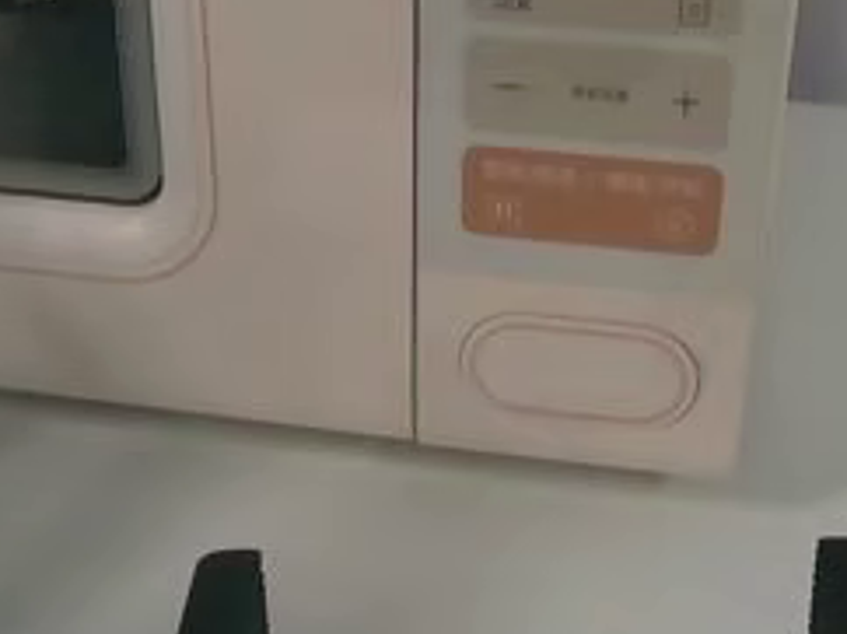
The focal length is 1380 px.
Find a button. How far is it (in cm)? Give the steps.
Location: (586, 373)
Endpoints: (462, 360), (699, 380)
Size in the image = √((699 - 462)² + (380 - 360)²) = 238 px
Real size ≈ 5.7 cm
Depth = focal length × real size / size in the image = 1380 × 5.7 / 238 = 33.1 cm
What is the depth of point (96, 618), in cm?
31.2
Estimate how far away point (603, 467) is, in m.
0.365
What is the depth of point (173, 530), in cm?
33.9
